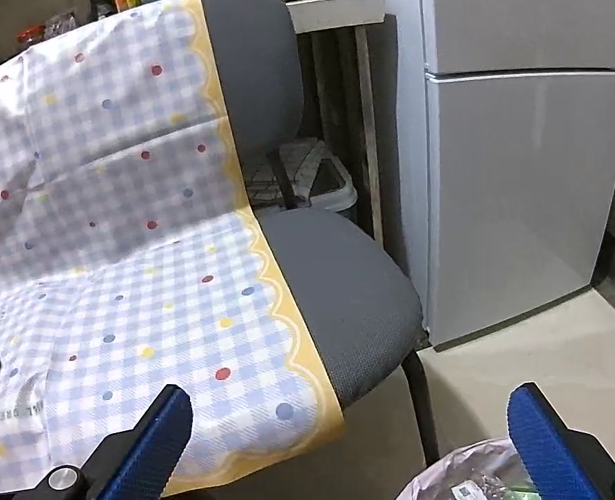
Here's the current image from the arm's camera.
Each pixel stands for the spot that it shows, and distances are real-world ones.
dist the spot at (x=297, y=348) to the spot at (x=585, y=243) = 83 centimeters
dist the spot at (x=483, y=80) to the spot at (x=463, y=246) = 32 centimeters
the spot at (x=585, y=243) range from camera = 86 centimeters
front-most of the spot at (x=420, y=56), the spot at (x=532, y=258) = the spot at (x=420, y=56)
